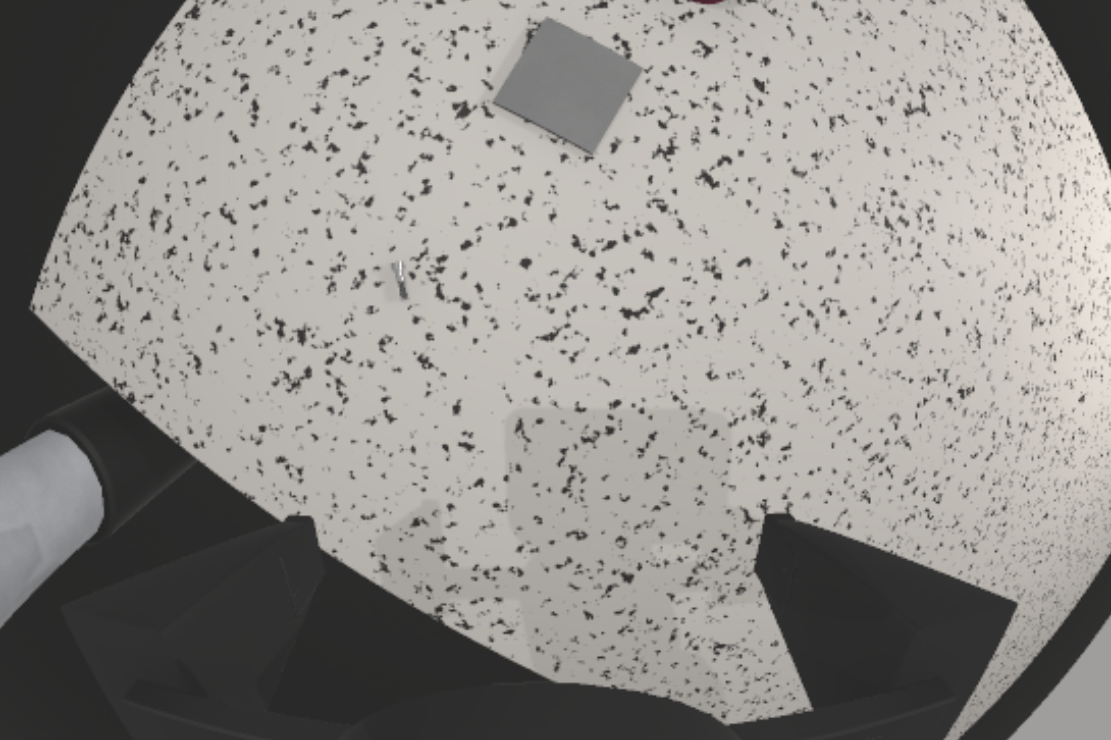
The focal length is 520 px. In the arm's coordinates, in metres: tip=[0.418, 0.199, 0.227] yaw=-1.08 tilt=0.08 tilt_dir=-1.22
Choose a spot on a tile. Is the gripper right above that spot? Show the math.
Tile: pixel (567, 84)
Spot straight below the gripper: (516, 390)
Gap right in the image ≈ 0.025 m
Gap up in the image ≈ 0.149 m
Image right, in the arm's axes = (cos(yaw), sin(yaw)) = (cos(-1.08), sin(-1.08)) = (0.471, -0.882)
Image up, in the arm's axes = (-sin(yaw), cos(yaw)) = (0.882, 0.471)
Move = gap right × image right + gap up × image up = 0.025 × (0.471, -0.882) + 0.149 × (0.882, 0.471) = (0.143, 0.048) m
Goal = tip + move = (0.418, 0.199) + (0.143, 0.048) = (0.561, 0.247) m
Distance to move = √(0.143² + 0.048²) = 0.151 m
Lined up (within 0.02 m)? 0.151 ≥ 0.02, so no
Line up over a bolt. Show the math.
Bolt: pixel (400, 278)
Spot straight below the gripper: (516, 390)
Gap right in the image ≈ -0.053 m
Gap up in the image ≈ 0.057 m
Image right, in the arm's axes = (cos(yaw), sin(yaw)) = (cos(-1.08), sin(-1.08)) = (0.471, -0.882)
Image up, in the arm's axes = (-sin(yaw), cos(yaw)) = (0.882, 0.471)
Move = gap right × image right + gap up × image up = -0.053 × (0.471, -0.882) + 0.057 × (0.882, 0.471) = (0.025, 0.074) m
Goal = tip + move = (0.418, 0.199) + (0.025, 0.074) = (0.443, 0.273) m
Distance to move = √(0.025² + 0.074²) = 0.078 m
Lined up to begin with (within 0.02 m)? 0.078 ≥ 0.02, so no
